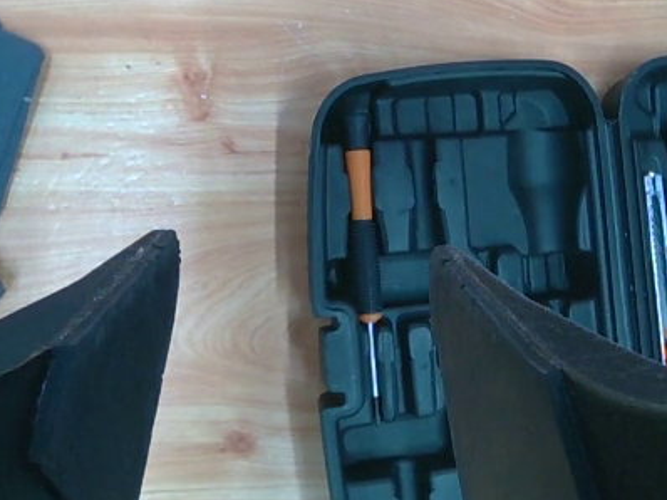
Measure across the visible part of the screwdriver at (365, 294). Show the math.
True size ≈ 13.7 cm
Edges: (354, 100), (372, 403)
Apparent size = sqrt((372 - 354)^2 + (403 - 100)^2) = 304 px
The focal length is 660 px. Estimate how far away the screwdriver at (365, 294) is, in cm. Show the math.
Depth = focal length * true size / apparent size = 660 * 13.7 / 304 = 29.7 cm
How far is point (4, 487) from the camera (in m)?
0.065
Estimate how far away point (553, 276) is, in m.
0.318
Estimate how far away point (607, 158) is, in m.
0.311
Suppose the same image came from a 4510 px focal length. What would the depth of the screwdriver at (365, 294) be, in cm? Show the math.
Depth = focal length * true size / apparent size = 4510 * 13.7 / 304 = 203.2 cm
